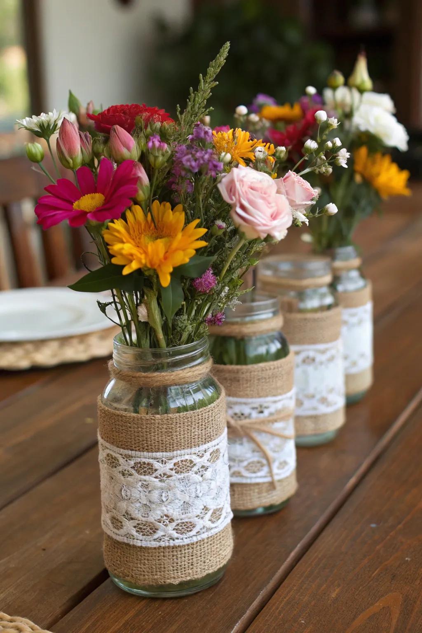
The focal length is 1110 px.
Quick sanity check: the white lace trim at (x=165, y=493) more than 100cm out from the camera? no
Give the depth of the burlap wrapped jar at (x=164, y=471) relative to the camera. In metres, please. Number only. 0.804
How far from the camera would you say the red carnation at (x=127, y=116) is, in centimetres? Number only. 77.6
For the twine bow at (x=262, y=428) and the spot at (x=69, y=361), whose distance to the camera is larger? spot at (x=69, y=361)
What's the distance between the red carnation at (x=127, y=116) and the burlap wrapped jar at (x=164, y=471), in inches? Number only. 10.1
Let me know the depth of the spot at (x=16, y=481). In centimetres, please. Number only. 100.9
